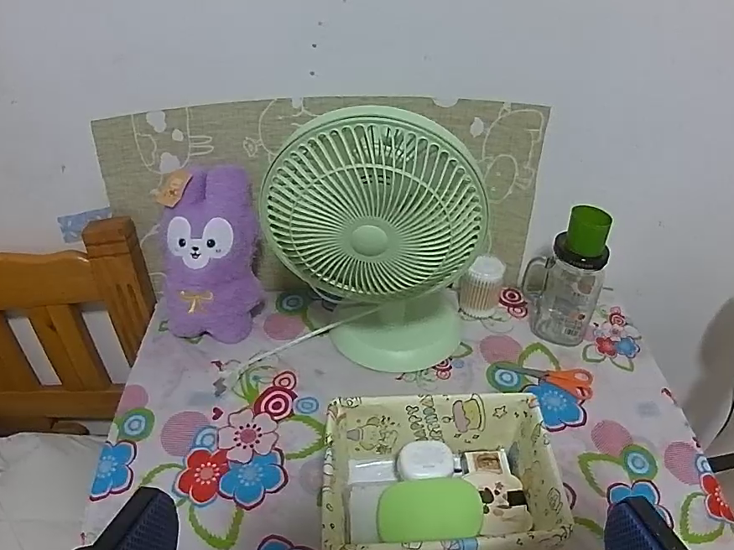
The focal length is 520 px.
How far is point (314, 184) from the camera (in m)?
0.430
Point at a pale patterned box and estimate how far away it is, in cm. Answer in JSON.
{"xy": [467, 422], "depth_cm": 49.6}
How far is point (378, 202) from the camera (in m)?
0.433
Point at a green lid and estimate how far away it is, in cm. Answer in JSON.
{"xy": [589, 225], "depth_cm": 56.7}
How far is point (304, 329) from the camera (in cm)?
69.4
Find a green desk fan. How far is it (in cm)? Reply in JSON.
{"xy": [374, 203], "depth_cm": 43.5}
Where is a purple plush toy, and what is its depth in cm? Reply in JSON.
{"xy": [211, 229], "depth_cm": 60.1}
